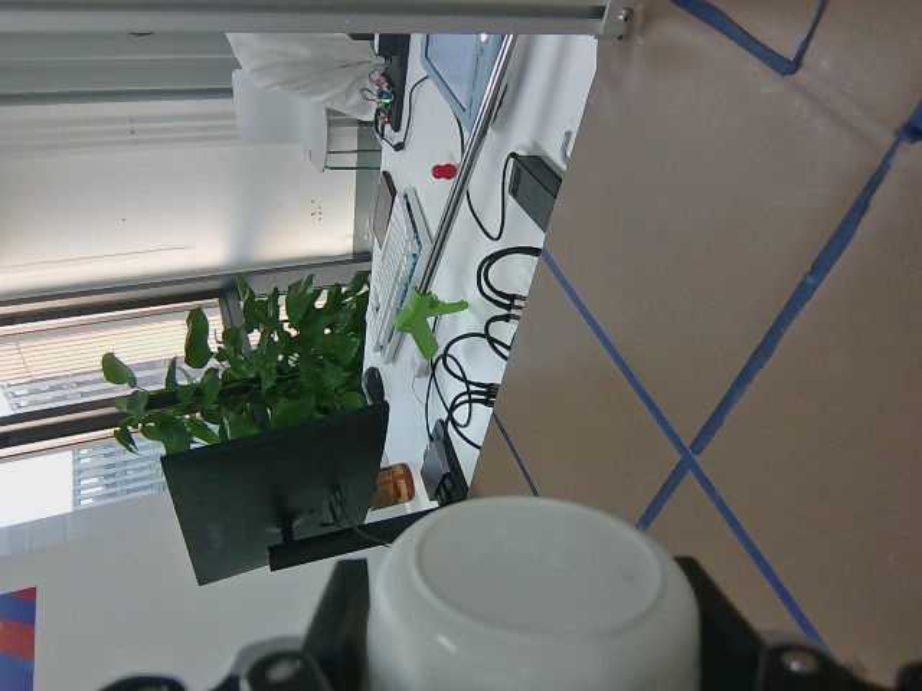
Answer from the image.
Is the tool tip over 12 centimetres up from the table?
Yes.
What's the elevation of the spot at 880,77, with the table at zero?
Its height is 0 centimetres.
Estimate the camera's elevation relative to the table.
The camera is at 31 centimetres.
